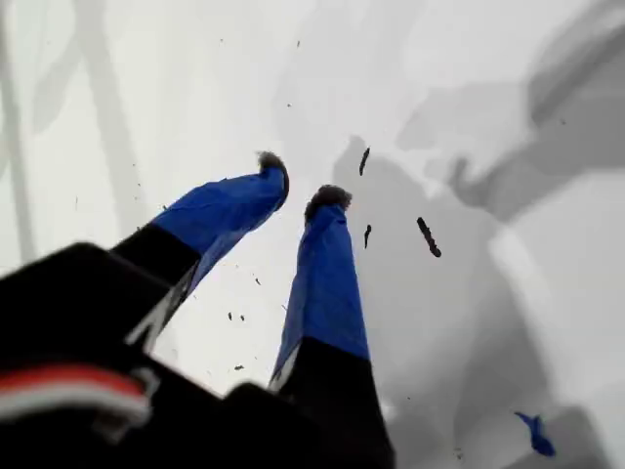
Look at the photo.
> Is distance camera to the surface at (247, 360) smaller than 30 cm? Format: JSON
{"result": true}
